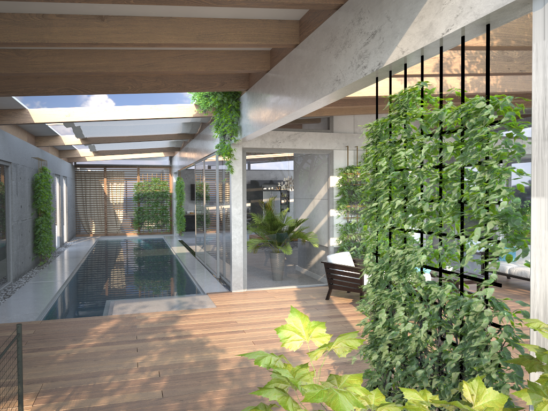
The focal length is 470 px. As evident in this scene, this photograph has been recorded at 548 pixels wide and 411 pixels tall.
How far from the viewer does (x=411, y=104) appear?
3.15 metres

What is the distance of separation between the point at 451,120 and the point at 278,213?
640 cm

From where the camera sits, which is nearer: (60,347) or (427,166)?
(427,166)

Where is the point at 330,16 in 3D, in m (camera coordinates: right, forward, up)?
(0.51, 4.32, 1.72)

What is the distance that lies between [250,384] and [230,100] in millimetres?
4689

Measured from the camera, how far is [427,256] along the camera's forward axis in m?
3.08

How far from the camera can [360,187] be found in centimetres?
383

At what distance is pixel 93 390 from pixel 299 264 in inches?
206

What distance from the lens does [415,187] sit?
3157mm

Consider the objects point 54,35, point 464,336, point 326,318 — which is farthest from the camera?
point 326,318

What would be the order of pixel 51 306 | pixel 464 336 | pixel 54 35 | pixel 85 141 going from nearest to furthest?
pixel 464 336
pixel 54 35
pixel 51 306
pixel 85 141

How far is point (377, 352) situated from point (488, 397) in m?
2.05

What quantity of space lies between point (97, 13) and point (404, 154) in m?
3.28

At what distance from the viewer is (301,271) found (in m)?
9.13

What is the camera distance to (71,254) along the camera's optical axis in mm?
14371

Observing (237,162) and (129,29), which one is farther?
(237,162)

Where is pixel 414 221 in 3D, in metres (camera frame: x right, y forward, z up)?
(0.95, 3.20, -0.11)

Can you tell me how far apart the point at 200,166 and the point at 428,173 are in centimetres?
1000

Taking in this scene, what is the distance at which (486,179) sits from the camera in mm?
2508

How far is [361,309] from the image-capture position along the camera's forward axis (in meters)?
3.66

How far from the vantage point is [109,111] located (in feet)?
30.3

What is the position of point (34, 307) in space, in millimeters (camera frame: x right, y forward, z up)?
(-3850, 7629, -1647)

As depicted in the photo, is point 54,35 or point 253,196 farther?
point 253,196
